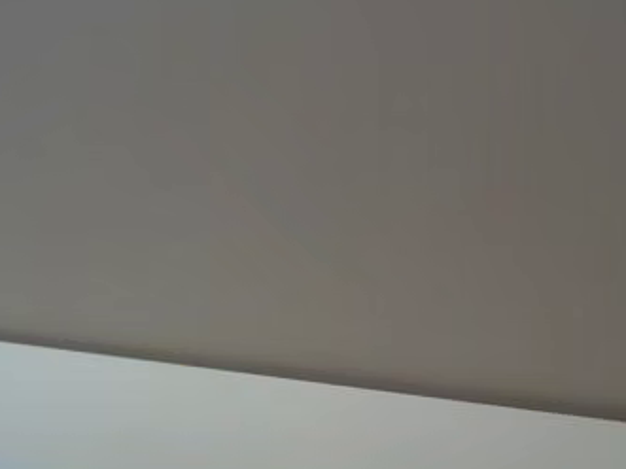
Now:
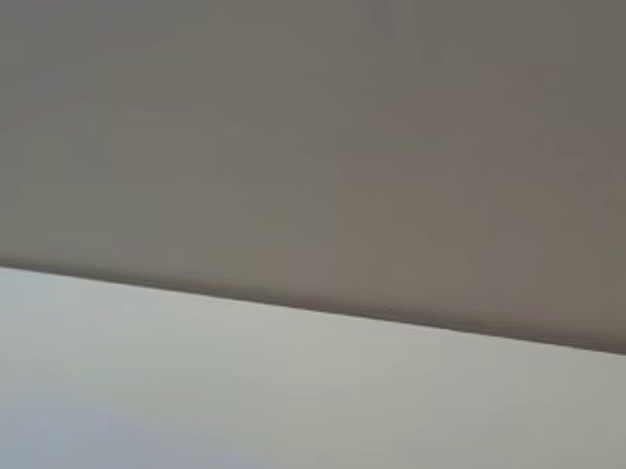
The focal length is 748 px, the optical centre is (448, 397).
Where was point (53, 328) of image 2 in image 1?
out of view
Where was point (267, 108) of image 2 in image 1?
[153, 182]
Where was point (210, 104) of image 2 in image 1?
[101, 177]
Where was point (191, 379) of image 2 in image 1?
[75, 426]
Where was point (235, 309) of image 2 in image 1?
[123, 363]
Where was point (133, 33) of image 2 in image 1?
[29, 112]
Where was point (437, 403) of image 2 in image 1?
[304, 445]
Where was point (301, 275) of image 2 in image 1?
[187, 332]
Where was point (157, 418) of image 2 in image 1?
[40, 462]
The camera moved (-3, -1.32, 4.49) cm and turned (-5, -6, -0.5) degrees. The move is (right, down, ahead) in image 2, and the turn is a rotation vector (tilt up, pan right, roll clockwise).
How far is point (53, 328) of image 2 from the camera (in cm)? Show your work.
Same point in image 1: out of view, so can't triangulate
Depth by eye ~ 43.1 cm
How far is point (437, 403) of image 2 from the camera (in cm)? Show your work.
Same point in image 1: (304, 445)
Lens distortion: small
With the camera's turn undone = (304, 445) rotated by (5, 6, 0.5) degrees = (384, 378)
Disparity in x = 384 - 437 = -53 px
Pixels from centre = 384 - 448 = -64 px
Depth = (focal length * move right - pixels from centre * move ahead) / disparity = (748 * (-3) - (-64) * 4.49) / (-53) = (-2244 - (-287.36)) / (-53) = -1956.64 / (-53) = 36.9 cm
